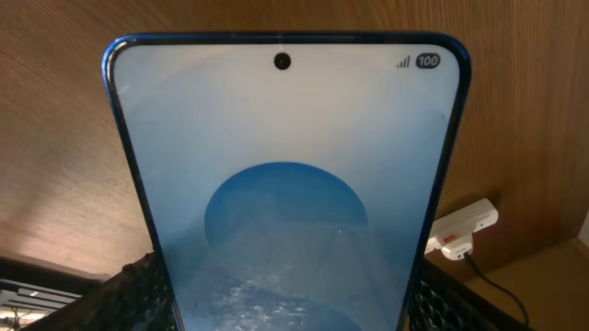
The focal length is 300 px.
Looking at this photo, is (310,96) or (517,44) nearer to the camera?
(310,96)

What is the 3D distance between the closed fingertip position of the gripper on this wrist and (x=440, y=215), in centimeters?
47.0

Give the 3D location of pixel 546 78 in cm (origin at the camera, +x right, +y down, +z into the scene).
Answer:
(27.7, -9.7, 32.6)

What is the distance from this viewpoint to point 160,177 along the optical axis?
72 millimetres

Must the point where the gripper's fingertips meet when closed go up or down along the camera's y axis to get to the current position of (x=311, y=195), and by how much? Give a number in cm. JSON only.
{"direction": "up", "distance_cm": 2.6}

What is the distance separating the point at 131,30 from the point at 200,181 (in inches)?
7.59

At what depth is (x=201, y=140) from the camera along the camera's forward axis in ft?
0.221

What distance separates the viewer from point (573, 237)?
720mm

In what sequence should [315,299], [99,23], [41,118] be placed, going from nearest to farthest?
[315,299] → [99,23] → [41,118]

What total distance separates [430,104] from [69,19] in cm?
23.9

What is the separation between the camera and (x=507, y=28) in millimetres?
271

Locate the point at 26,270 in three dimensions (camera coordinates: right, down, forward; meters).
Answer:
(-0.335, 0.131, 0.369)

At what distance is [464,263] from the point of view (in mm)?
686

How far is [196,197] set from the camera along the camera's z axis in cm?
7.4

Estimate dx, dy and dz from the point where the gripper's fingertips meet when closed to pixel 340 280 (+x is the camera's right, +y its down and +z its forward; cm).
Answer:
(1.4, -0.1, -1.1)

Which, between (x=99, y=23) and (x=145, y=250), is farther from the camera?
(x=145, y=250)

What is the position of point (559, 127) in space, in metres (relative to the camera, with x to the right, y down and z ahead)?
(0.352, -0.052, 0.394)

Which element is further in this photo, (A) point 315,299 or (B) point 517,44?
(B) point 517,44

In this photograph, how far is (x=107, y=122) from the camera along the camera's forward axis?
255 millimetres

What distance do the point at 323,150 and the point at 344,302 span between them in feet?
0.159

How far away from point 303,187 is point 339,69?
0.094ft

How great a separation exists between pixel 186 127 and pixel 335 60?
1.38 inches

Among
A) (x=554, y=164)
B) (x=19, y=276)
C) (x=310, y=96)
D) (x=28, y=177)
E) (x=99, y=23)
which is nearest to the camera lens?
(x=310, y=96)

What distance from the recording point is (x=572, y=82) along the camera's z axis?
33.8cm

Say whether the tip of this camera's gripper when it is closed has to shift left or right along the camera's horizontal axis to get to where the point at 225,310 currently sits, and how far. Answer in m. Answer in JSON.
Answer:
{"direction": "left", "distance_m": 0.020}

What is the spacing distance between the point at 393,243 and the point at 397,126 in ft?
0.106

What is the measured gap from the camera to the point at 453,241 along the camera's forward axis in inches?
18.06
